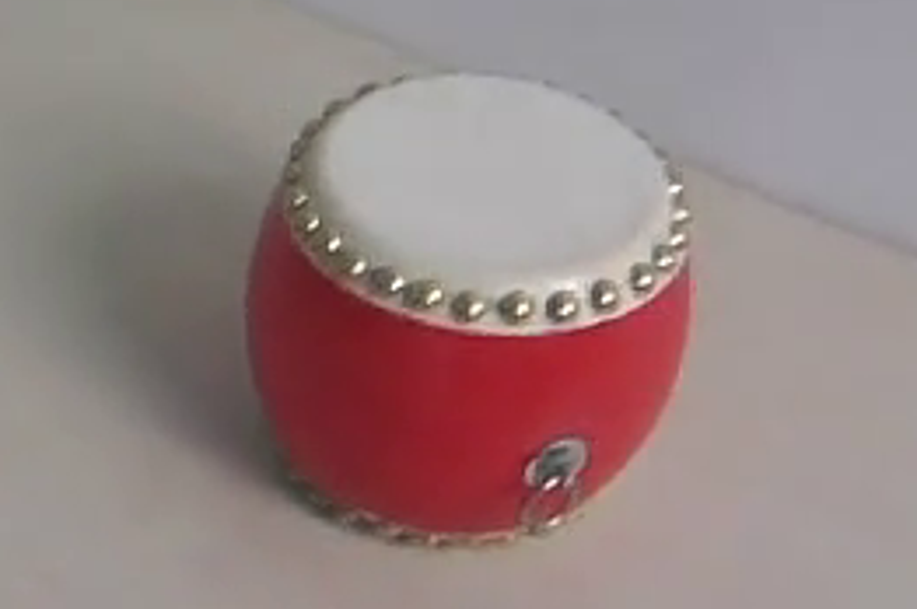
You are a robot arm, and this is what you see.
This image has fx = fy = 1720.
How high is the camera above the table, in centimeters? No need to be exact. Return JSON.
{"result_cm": 41}

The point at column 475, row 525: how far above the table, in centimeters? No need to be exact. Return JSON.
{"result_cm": 2}

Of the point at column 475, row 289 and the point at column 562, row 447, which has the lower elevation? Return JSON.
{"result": "point at column 562, row 447"}

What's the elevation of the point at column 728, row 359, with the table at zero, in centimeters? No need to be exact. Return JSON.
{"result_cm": 0}

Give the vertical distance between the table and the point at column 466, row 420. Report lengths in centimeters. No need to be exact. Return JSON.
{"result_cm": 7}

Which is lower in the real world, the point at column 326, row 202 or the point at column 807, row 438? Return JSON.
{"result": "point at column 807, row 438"}

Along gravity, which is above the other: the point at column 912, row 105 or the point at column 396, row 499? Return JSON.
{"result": "point at column 912, row 105"}

